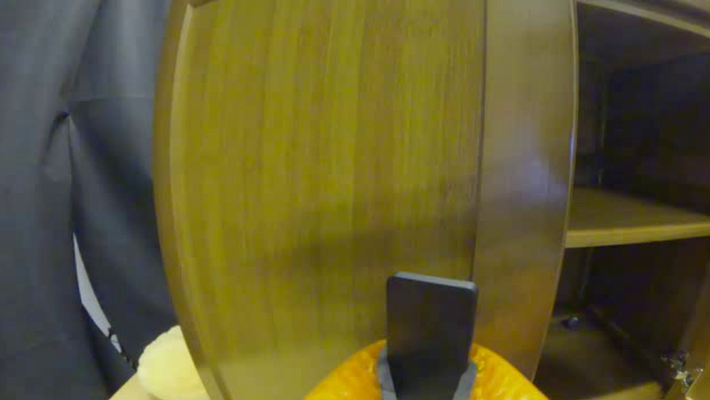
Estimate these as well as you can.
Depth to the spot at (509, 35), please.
Its depth is about 107 millimetres.
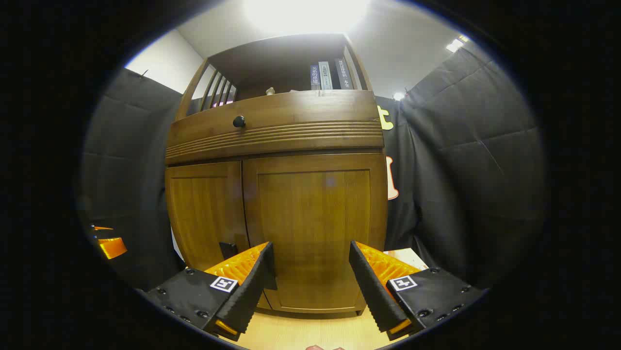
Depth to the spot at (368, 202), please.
Its depth is about 268 millimetres.
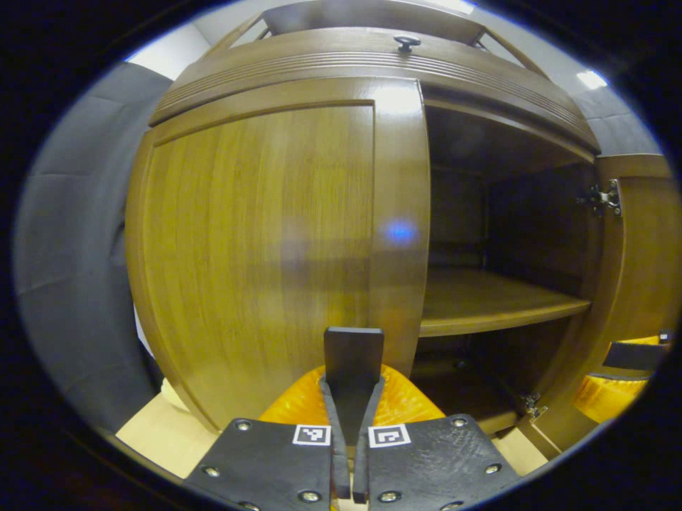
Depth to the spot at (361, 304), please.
Its depth is about 147 millimetres.
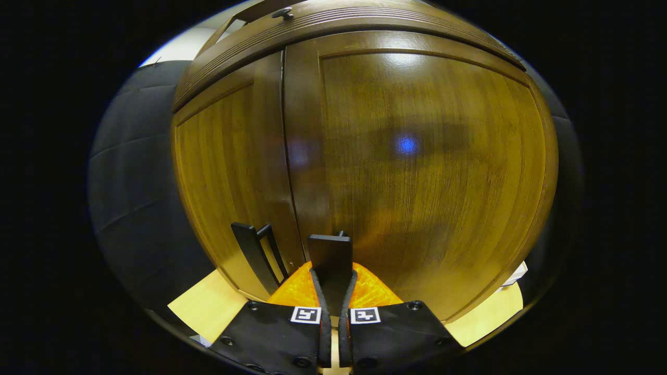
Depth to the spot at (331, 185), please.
Its depth is about 117 millimetres.
